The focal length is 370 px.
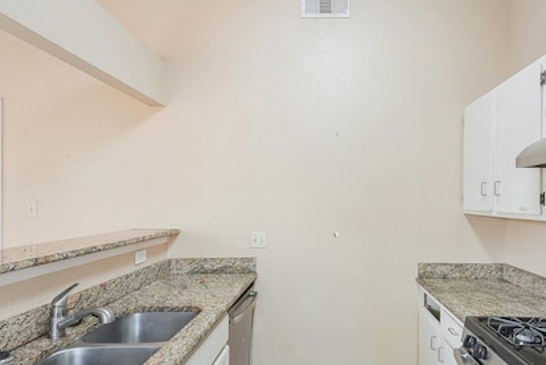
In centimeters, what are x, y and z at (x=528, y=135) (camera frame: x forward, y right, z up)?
(168, 128, 24)

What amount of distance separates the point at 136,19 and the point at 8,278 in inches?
84.6

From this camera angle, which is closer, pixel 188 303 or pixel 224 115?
pixel 188 303

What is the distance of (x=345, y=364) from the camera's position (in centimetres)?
261

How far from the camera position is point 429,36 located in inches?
103

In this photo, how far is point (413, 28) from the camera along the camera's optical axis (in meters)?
2.63

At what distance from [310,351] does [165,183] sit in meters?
1.63

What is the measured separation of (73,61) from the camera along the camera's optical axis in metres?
2.02

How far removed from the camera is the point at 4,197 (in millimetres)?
3051

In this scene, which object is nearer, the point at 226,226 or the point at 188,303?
the point at 188,303

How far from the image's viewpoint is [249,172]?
9.13ft

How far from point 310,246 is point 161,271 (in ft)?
3.46

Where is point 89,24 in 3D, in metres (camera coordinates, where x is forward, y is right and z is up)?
(2.04, -0.89, 0.78)

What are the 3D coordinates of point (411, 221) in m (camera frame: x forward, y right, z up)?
(2.58, 1.03, -0.29)

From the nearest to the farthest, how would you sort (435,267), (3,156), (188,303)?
1. (188,303)
2. (435,267)
3. (3,156)

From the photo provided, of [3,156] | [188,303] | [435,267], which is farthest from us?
[3,156]

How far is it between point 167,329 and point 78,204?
57.2 inches

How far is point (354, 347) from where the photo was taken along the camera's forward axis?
8.55 ft

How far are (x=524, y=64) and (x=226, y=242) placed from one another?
244 cm

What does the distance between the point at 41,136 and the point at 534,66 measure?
3264 mm

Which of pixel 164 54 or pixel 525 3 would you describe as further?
pixel 164 54

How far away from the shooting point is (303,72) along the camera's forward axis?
2748 mm

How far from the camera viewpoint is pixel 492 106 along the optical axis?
2.04 metres
